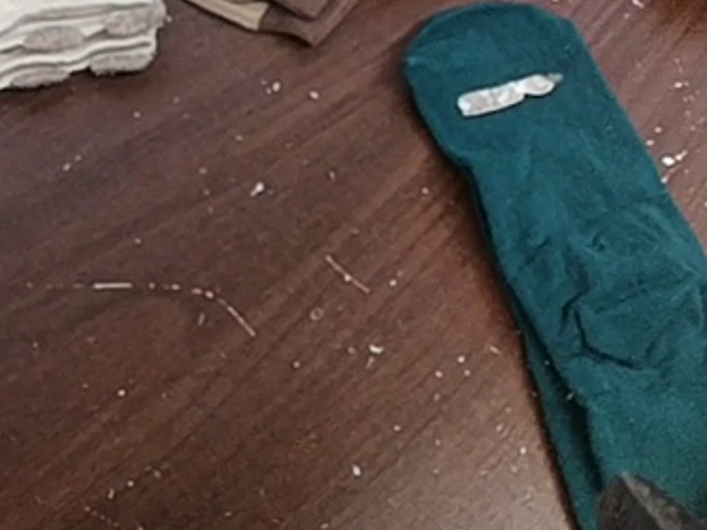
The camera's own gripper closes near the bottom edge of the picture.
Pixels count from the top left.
The teal sock located at (659, 379) on the left side of the tool? Write 1 for yes and 0 for no.
Answer:
0
How far must the jaws travel forward to reach the level of the teal sock located at (659, 379)? Measure in centimetres. No need to be exact.
Answer:
10 cm
